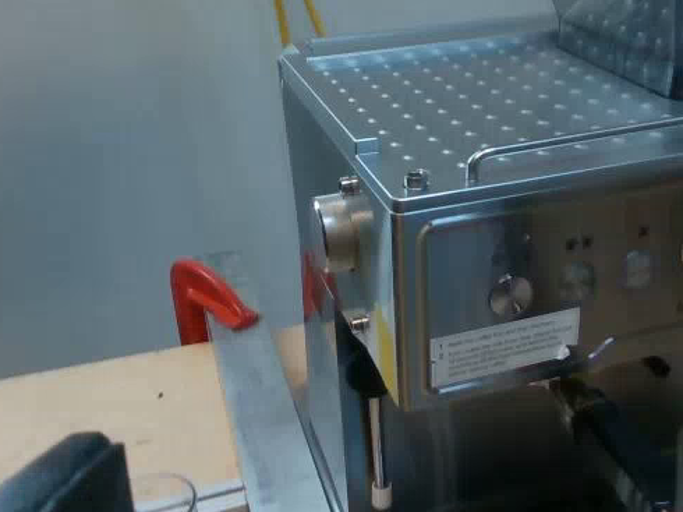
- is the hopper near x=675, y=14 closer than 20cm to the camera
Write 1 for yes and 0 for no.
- 0
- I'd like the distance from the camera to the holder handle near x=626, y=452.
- It's roughly 36.6cm from the lens.
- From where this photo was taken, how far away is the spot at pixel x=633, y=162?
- Maybe 33.9cm.
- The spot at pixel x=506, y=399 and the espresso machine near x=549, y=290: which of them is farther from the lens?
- I'd go with the spot at pixel x=506, y=399.
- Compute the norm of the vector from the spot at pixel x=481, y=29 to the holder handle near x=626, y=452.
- Roughly 29.0cm.
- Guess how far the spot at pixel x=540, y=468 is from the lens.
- That's 54.6cm.
